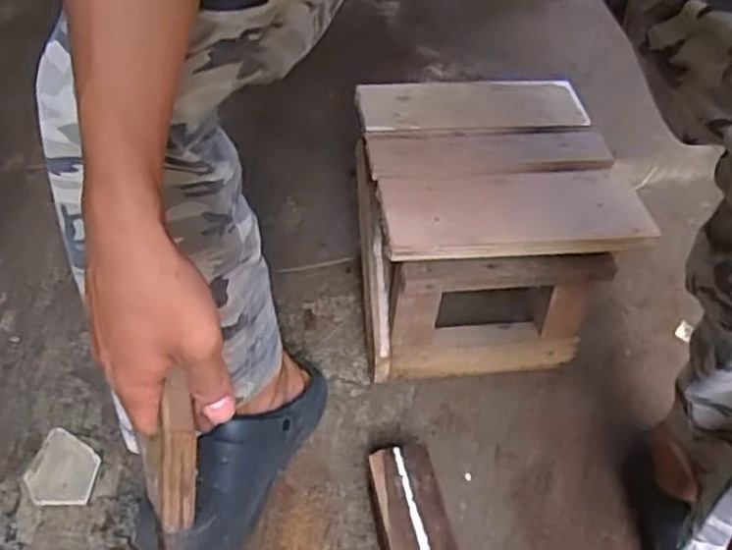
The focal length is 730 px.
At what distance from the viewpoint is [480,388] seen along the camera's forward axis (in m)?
0.930

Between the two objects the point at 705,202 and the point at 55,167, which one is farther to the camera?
the point at 705,202

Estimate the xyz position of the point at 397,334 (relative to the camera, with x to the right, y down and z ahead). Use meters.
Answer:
(0.038, 0.071, 0.878)

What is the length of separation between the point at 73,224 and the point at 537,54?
1.299 metres

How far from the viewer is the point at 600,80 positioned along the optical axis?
1.507m

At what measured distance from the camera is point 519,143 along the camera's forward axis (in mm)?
874

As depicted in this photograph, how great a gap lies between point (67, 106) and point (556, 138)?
1.931 ft

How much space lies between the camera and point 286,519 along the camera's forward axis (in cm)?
79.3

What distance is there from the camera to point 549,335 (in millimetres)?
915

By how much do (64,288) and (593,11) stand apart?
1.331 metres

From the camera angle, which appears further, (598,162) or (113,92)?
(598,162)

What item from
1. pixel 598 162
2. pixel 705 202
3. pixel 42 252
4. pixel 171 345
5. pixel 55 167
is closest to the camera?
pixel 171 345

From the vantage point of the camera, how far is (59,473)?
81.5 centimetres

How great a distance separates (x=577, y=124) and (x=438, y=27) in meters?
0.885

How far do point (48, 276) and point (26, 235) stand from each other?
0.115 metres

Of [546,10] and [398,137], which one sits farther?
[546,10]

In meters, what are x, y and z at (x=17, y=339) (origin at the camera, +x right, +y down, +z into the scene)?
(-0.464, 0.085, 0.971)

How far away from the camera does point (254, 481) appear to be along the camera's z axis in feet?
2.567

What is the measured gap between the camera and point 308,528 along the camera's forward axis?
2.570 feet

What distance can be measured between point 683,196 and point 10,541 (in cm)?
112.9

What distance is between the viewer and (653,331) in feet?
3.269

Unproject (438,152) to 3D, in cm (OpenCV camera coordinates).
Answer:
(8.4, -14.3, 85.3)

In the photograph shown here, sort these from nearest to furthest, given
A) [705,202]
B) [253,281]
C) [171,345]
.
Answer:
1. [171,345]
2. [253,281]
3. [705,202]
